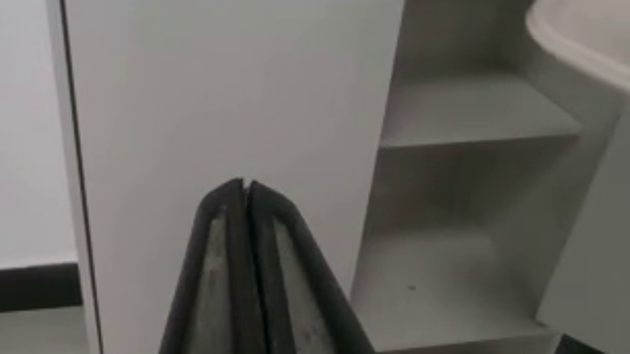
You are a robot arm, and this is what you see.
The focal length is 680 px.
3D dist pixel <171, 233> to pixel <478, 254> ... 35 centimeters
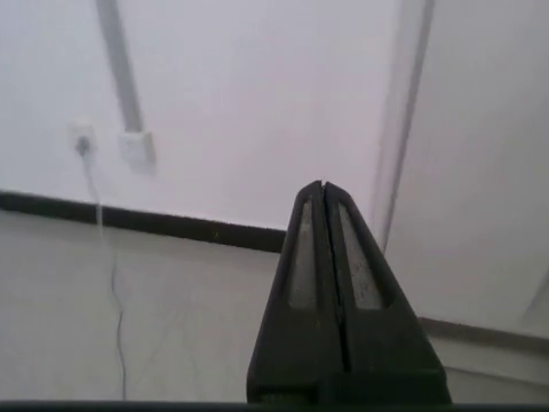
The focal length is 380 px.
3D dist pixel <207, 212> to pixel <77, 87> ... 32 centimeters
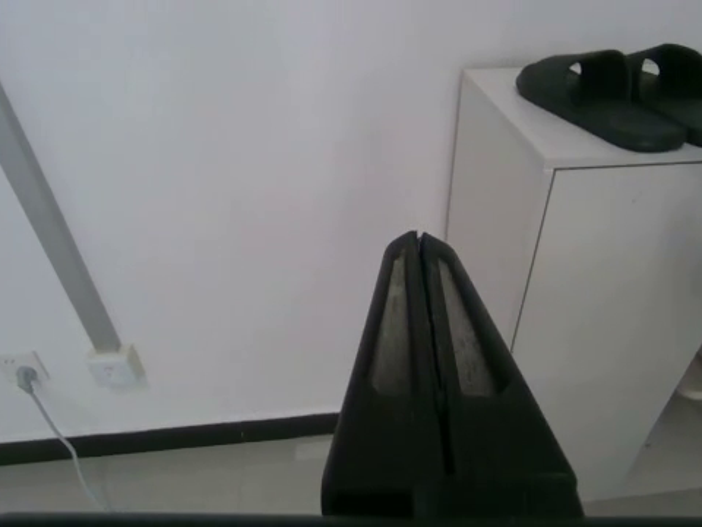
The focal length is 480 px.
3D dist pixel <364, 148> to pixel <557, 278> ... 26 centimeters
